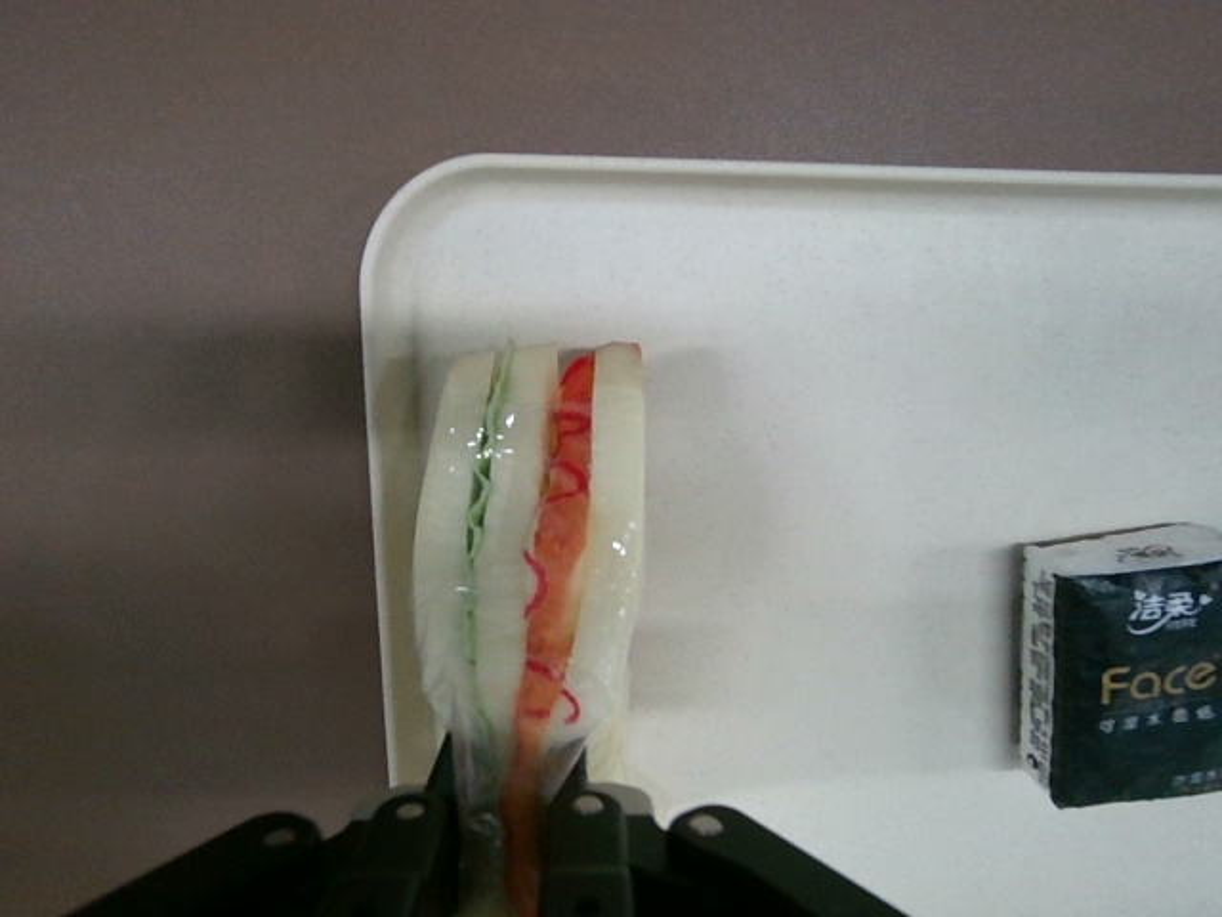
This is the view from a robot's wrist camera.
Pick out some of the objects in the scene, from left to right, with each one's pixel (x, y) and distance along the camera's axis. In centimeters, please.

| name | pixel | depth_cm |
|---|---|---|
| white plastic tray | [869, 386] | 20.9 |
| black tissue pack | [1121, 686] | 20.5 |

